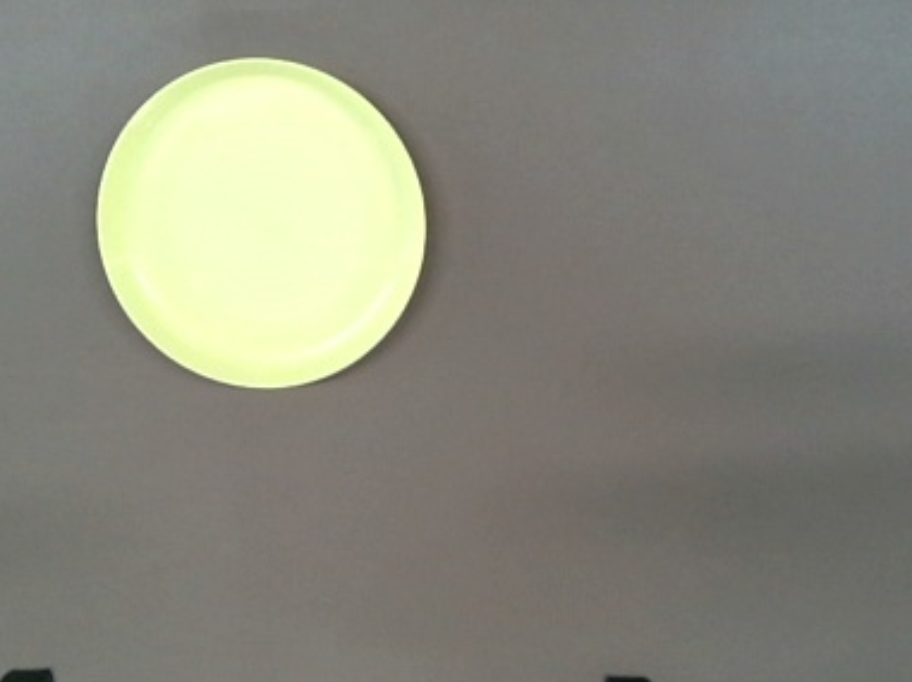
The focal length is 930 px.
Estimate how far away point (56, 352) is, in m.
0.56
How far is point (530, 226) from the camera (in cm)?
53.8
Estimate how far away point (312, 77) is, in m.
0.51
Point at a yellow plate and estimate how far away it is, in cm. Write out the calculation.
Position in the image: (262, 223)
Edges: (143, 105), (380, 342)
Size in the image = √((380 - 143)² + (342 - 105)²) = 335 px
Actual size ≈ 18.7 cm
Depth = focal length × actual size / size in the image = 930 × 18.7 / 335 = 51.9 cm
